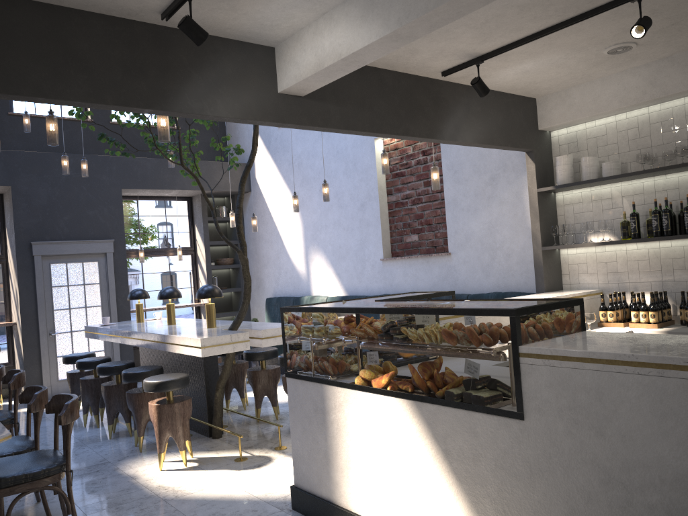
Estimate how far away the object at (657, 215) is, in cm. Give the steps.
Edge pixels: (656, 199), (657, 237)
Actual span ~ 30.8 cm
Span in pixels = sqrt((657 - 656)**2 + (237 - 199)**2) = 38 px
Focal length ~ 600 px
Depth = focal length * actual span / span in pixels = 600 * 30.8 / 38 = 486.3 cm
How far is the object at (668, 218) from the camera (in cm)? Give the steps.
Edge pixels: (666, 197), (670, 235)
Actual span ~ 31.2 cm
Span in pixels = sqrt((670 - 666)**2 + (235 - 197)**2) = 38 px
Depth = focal length * actual span / span in pixels = 600 * 31.2 / 38 = 492.6 cm
